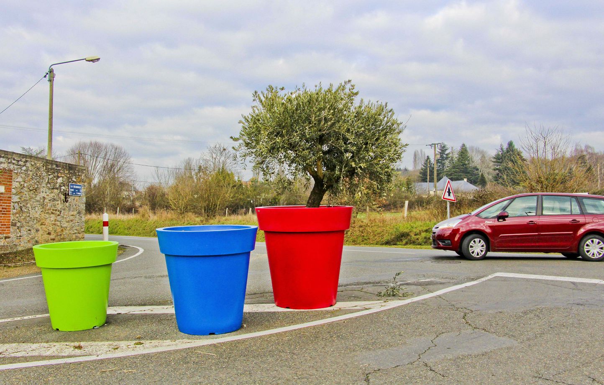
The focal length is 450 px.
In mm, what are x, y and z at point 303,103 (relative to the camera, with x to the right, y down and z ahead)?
(18, -1123, 5633)

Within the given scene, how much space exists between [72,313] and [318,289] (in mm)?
2464

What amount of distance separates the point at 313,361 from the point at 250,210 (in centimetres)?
2890

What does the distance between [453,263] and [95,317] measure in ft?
24.4

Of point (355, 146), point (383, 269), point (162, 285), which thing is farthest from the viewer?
point (383, 269)

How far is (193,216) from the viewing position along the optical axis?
3284cm

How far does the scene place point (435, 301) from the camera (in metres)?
5.41

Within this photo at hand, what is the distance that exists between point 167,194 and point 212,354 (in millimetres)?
32643

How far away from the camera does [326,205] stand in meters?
6.85

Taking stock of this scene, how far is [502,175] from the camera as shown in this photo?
4466 cm

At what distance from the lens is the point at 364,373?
310cm

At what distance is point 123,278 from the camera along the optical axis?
8.54m

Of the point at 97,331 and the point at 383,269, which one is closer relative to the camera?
the point at 97,331

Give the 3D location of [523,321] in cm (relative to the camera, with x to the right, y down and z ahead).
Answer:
(221, 128, 445)

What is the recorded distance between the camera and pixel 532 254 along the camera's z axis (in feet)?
40.1

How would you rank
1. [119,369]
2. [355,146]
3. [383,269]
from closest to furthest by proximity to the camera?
[119,369] → [355,146] → [383,269]

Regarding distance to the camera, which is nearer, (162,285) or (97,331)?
(97,331)

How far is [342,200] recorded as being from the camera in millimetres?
6988

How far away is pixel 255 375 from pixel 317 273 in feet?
6.21

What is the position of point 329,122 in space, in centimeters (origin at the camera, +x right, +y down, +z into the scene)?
(35, -87, 557)

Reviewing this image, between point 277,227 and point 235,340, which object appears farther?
point 277,227

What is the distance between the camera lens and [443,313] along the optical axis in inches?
189

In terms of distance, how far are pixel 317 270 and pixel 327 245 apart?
295mm
